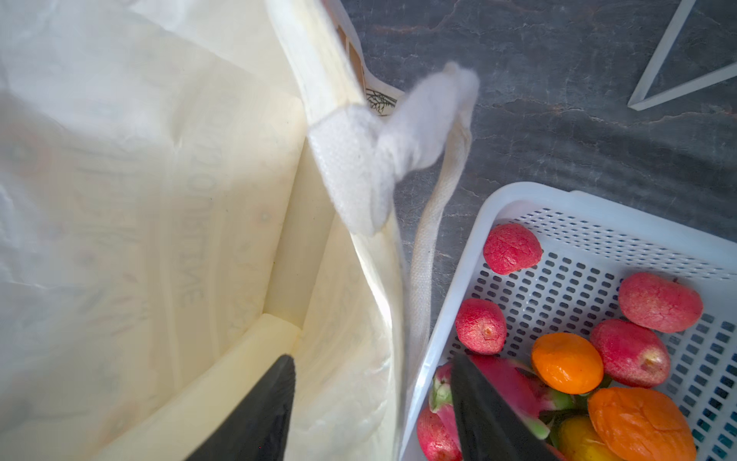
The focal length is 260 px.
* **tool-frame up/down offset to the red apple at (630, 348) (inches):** down by 5
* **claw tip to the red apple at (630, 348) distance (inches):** 12
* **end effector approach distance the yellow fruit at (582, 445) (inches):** 3
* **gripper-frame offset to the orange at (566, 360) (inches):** right by 8; down by 6; forward by 4
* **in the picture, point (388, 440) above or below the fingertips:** below
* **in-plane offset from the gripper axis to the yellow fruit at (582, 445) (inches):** right by 8; down by 9
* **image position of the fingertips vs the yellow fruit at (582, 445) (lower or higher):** higher
